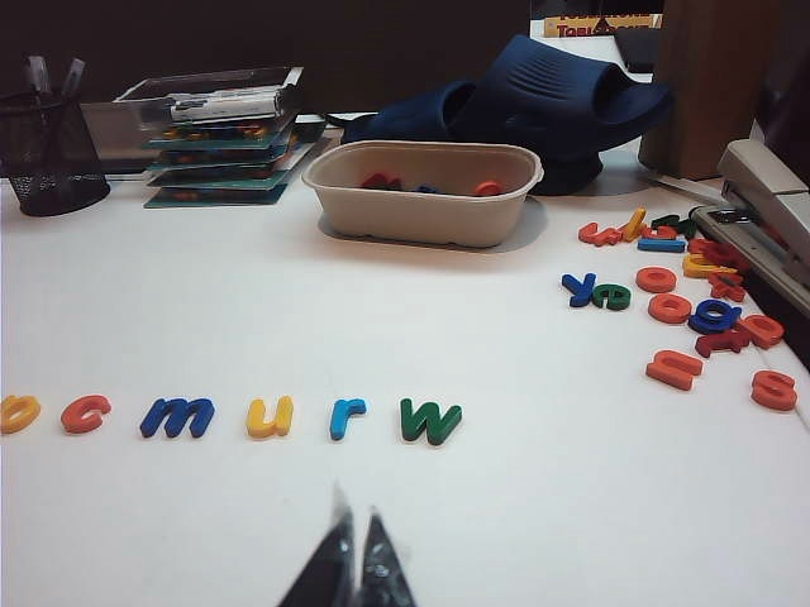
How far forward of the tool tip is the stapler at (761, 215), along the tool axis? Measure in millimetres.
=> Approx. 306 millimetres.
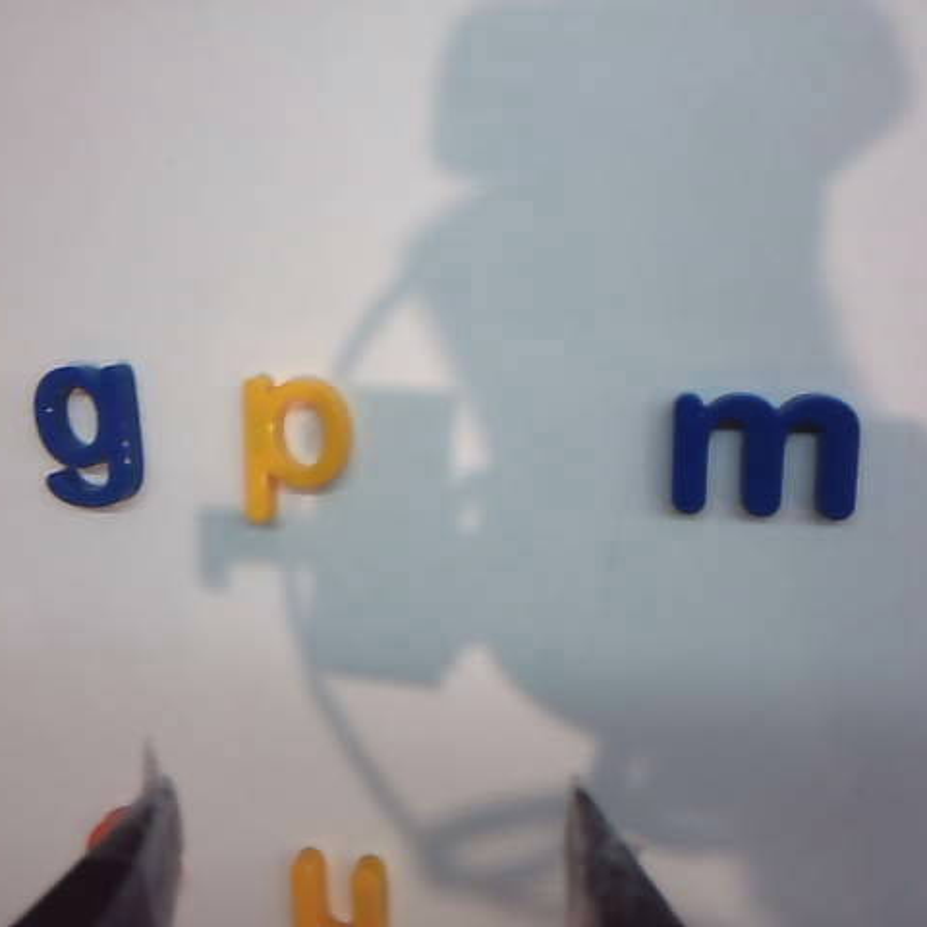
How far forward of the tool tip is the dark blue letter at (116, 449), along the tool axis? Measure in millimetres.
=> Approx. 106 millimetres.
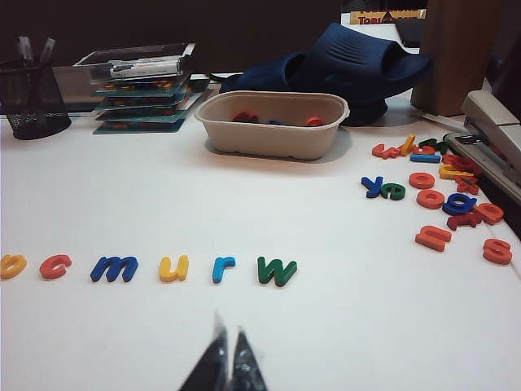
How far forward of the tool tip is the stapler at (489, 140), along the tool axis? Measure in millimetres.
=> Approx. 310 millimetres.
